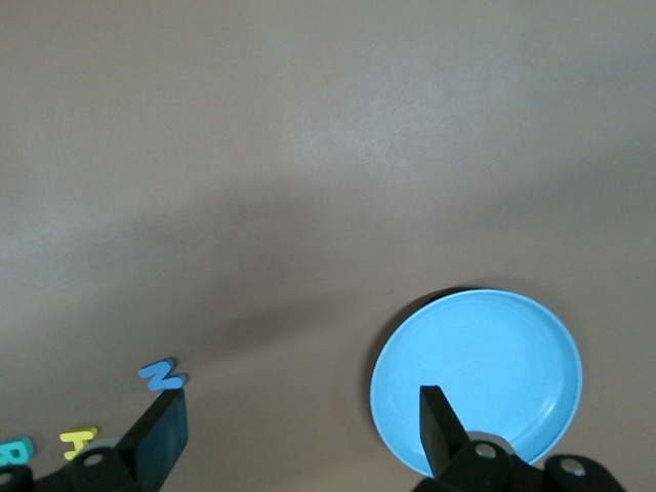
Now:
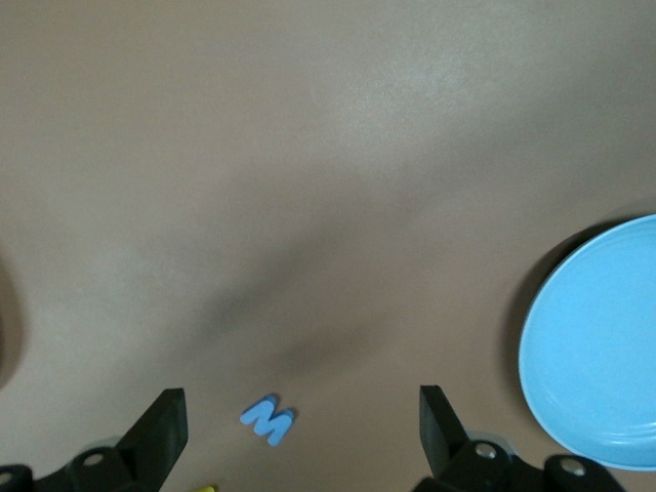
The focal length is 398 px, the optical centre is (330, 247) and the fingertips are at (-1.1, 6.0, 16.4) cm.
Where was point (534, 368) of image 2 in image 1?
[384, 387]
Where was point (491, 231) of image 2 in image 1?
[379, 271]
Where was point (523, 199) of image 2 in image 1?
[408, 253]
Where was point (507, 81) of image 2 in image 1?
[417, 162]
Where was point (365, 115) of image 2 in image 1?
[306, 155]
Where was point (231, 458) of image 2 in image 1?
[120, 405]
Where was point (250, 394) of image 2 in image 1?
[153, 354]
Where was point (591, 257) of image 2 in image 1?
[448, 310]
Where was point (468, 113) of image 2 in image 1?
[384, 177]
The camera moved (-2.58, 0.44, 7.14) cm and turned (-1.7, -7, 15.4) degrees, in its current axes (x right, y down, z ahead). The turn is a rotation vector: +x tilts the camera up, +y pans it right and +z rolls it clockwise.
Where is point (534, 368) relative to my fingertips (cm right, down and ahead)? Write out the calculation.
Match in image 1: (384, 387)
Lens distortion: small
Without the rotation = (384, 387) rotated by (1.7, 7, -15.4) degrees = (468, 352)
Parallax in x = 468 - 534 = -66 px
Pixels from centre = 468 - 330 = 138 px
Depth = (focal length · move right - pixels from centre · move ahead) / parallax = (398 · (-2.58) - 138 · 7.14) / (-66) = (-1026.84 - 985.32) / (-66) = -2012.16 / (-66) = 30.5 cm
Right of the camera ≈ 15.8 cm
Down from the camera ≈ 9.4 cm
From the fingertips = (right, down, depth) - fingertips = (15.8, 9.4, 30.5) - (-1.1, 6.0, 16.4) = (16.9, 3.4, 14.1) cm
Between the fingers? no
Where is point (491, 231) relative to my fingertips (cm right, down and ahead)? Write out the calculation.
Match in image 1: (379, 271)
Lens distortion: small
Without the rotation = (379, 271) rotated by (1.7, 7, -15.4) degrees = (432, 239)
Parallax in x = 432 - 491 = -59 px
Pixels from centre = 432 - 330 = 102 px
Depth = (focal length · move right - pixels from centre · move ahead) / parallax = (398 · (-2.58) - 102 · 7.14) / (-59) = (-1026.84 - 728.28) / (-59) = -1755.12 / (-59) = 29.7 cm
Right of the camera = (x - centre x) · depth / focal length = (491 - 330) · 29.7 / 398 = 12.0 cm
Down from the camera = (y - centre y) · depth / focal length = (231 - 247) · 29.7 / 398 = -1.2 cm
From the fingertips = (right, down, depth) - fingertips = (12.0, -1.2, 29.7) - (-1.1, 6.0, 16.4) = (13.1, -7.2, 13.3) cm
Between the fingers? no
